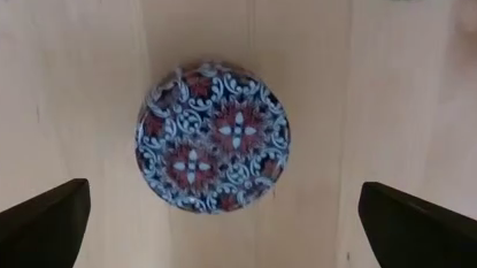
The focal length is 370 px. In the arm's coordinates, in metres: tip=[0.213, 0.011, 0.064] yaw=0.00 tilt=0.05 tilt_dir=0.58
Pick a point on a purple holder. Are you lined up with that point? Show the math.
Purple holder: at (213, 136)
Going straight down, the gripper lands at: (211, 150)
Gap right in the picture ≈ 0.001 m
Gap up in the picture ≈ 0.006 m
Picture right, in the arm's axes = (cos(yaw), sin(yaw)) = (cos(0.00), sin(0.00)) = (1.000, 0.000)
Picture up, in the arm's axes = (-sin(yaw), cos(yaw)) = (0.000, 1.000)
Move = gap right * picture right + gap up * picture up = 0.001 * (1.000, 0.000) + 0.006 * (0.000, 1.000) = (0.001, 0.006) m
Target = tip + move = (0.213, 0.011) + (0.001, 0.006) = (0.214, 0.017) m
Distance to move = sqrt(0.001^2 + 0.006^2) = 0.006 m
Lined up (within 0.02 m)? 0.006 < 0.02, so yes
